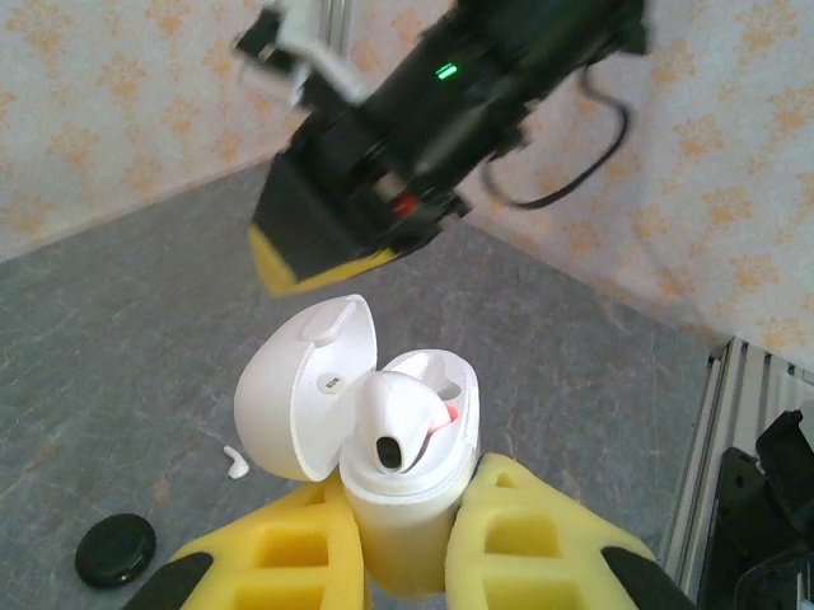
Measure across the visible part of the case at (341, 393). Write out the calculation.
Real span: about 4.1 cm
Edge pixels: (278, 330), (457, 507)
Apparent span = sqrt((457 - 278)^2 + (507 - 330)^2) = 252 px
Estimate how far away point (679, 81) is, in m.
0.582
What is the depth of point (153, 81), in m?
0.604
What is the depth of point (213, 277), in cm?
58.5
